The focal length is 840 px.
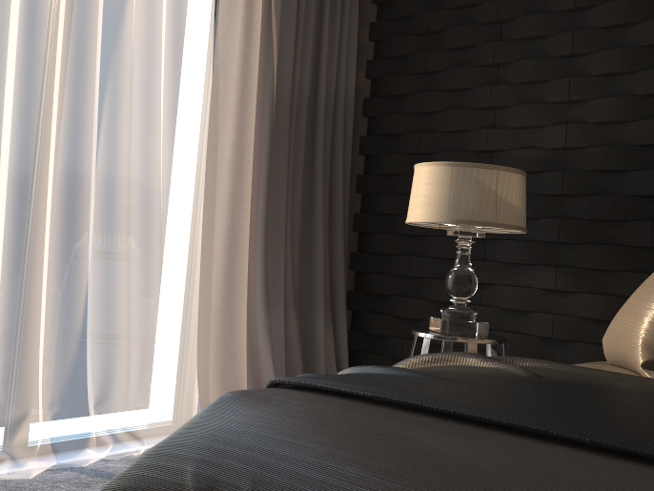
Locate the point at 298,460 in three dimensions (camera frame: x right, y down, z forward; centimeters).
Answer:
(-5, 35, 140)

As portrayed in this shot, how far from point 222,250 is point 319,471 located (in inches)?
96.2

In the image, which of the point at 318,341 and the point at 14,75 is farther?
the point at 318,341

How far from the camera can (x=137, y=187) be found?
3382mm

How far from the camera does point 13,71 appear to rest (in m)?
2.84

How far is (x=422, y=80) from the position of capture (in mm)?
4081

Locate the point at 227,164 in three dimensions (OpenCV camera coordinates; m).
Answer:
(-0.44, -0.36, 3.73)

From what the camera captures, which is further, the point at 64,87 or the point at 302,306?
the point at 302,306

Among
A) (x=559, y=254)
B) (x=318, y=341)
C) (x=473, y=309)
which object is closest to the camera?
(x=559, y=254)

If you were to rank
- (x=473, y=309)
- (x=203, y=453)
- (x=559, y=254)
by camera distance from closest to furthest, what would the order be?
(x=203, y=453) → (x=559, y=254) → (x=473, y=309)

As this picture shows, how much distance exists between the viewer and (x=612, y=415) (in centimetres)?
139

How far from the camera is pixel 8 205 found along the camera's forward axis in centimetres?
297

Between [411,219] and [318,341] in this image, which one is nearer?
[411,219]

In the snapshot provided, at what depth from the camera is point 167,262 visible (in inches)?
140

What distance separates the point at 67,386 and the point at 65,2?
1.39 m

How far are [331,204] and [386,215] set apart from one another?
11.7 inches

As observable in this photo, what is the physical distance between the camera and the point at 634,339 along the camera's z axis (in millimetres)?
2018

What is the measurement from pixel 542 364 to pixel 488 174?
1.18 m

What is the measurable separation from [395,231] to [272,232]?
0.63m

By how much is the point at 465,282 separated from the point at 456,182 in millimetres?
396

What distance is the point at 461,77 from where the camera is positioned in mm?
3861

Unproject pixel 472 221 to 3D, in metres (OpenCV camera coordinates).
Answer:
(0.52, -0.09, 2.98)

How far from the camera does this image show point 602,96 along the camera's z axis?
11.1 feet
